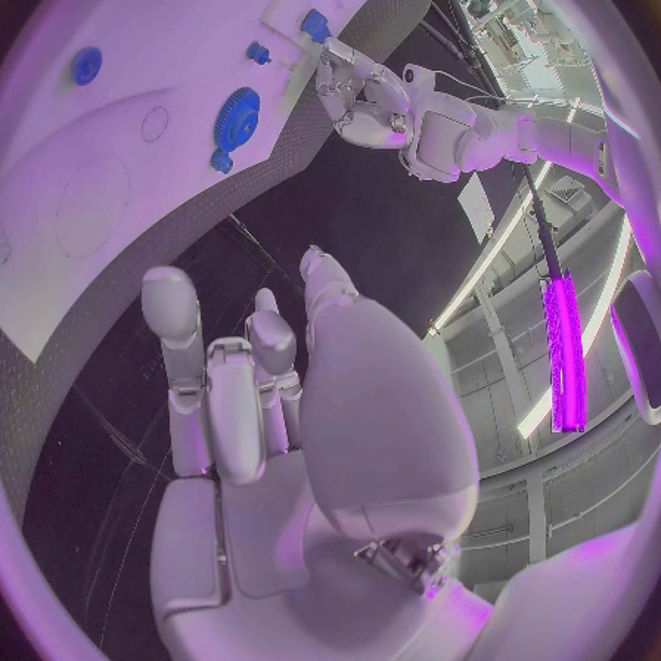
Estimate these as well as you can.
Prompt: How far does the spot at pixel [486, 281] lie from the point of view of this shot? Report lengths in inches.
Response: 99.0 in.

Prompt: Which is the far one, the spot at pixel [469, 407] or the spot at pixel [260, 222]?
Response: The spot at pixel [469, 407].

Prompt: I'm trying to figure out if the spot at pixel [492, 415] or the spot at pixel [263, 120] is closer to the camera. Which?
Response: The spot at pixel [263, 120].

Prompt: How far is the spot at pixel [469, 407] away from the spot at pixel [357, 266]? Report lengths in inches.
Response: 94.4 in.

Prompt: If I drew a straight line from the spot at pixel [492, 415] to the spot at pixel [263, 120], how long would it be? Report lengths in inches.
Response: 114.2 in.

